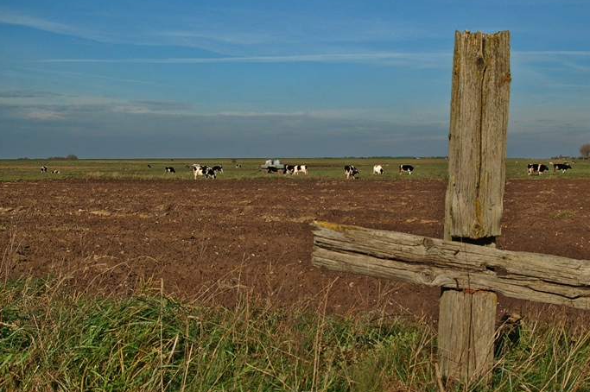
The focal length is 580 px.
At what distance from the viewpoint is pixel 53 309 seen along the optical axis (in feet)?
15.4

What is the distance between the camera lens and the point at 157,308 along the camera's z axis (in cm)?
479

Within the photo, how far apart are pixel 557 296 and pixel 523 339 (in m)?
1.02

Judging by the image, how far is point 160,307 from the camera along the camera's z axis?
15.4 ft

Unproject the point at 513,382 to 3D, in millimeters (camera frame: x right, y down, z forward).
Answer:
(1543, 1320, 4064)

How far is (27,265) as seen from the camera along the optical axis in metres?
10.7

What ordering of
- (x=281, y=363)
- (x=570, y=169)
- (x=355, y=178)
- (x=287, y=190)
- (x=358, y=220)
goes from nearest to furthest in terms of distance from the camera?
(x=281, y=363)
(x=358, y=220)
(x=287, y=190)
(x=355, y=178)
(x=570, y=169)

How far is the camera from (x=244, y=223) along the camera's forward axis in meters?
17.9

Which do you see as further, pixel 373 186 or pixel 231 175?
pixel 231 175

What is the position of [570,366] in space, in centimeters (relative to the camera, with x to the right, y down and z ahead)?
(199, 123, 414)

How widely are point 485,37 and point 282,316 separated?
2796mm

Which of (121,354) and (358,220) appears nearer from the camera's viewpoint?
(121,354)

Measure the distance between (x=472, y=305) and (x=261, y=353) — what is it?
1564 millimetres

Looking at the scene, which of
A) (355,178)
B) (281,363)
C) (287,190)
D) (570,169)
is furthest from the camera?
(570,169)

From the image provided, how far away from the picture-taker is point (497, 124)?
4.08 m

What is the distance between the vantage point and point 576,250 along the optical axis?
40.9 feet

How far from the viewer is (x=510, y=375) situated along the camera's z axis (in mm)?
3995

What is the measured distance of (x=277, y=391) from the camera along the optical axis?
3927mm

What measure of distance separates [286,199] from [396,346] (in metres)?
22.1

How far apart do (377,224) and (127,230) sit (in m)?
7.19

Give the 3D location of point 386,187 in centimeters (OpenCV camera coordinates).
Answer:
(559, -50, 3533)

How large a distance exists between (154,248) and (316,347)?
31.7ft

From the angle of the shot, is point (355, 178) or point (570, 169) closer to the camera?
point (355, 178)
